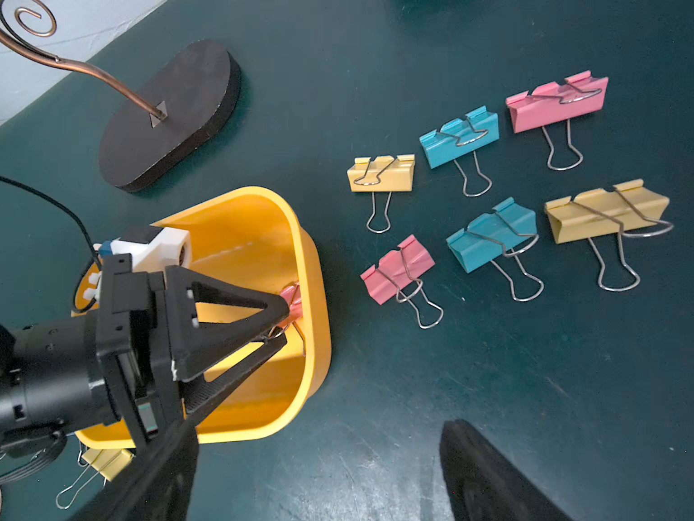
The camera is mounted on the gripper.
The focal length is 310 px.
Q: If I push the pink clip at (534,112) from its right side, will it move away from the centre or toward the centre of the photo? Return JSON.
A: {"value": "toward the centre"}
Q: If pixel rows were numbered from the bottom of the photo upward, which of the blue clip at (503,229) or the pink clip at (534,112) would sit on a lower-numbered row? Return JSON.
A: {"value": "the blue clip"}
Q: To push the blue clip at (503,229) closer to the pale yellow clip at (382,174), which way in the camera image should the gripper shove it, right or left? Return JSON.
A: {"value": "left"}
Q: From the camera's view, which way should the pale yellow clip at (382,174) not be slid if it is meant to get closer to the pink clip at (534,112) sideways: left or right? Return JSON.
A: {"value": "left"}
